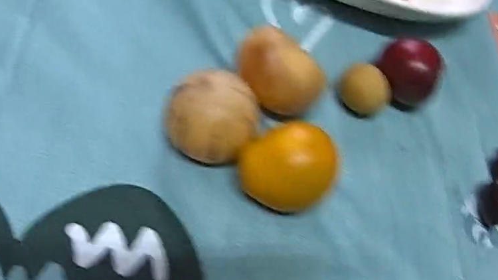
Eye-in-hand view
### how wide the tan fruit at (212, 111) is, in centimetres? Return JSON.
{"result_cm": 3.7}

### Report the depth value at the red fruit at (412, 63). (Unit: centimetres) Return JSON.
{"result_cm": 19.0}

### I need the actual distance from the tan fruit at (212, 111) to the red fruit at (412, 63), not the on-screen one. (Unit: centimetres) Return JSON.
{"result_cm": 11.6}

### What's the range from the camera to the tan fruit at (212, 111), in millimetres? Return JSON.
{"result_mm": 159}

